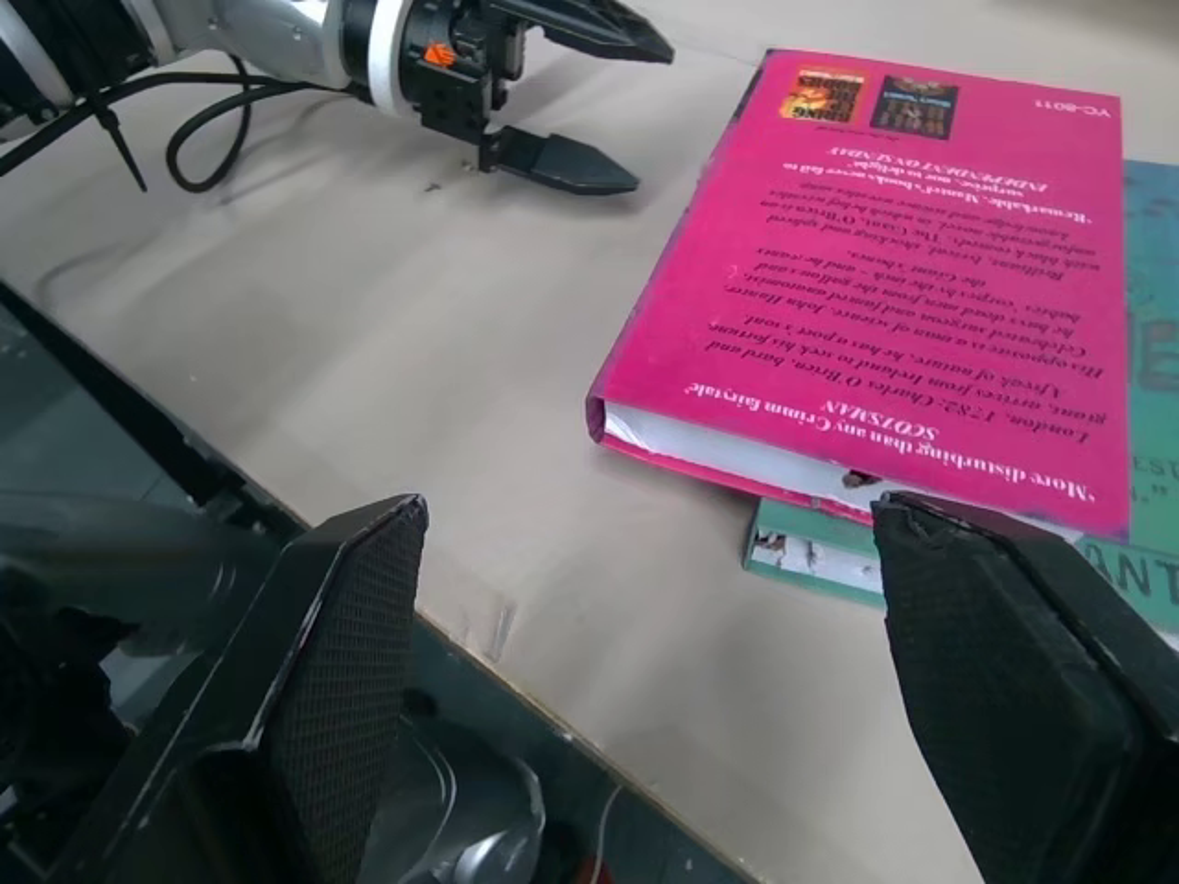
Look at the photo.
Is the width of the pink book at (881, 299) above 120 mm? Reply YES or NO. YES
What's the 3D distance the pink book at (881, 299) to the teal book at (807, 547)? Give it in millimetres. 91
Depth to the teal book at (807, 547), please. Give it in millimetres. 248
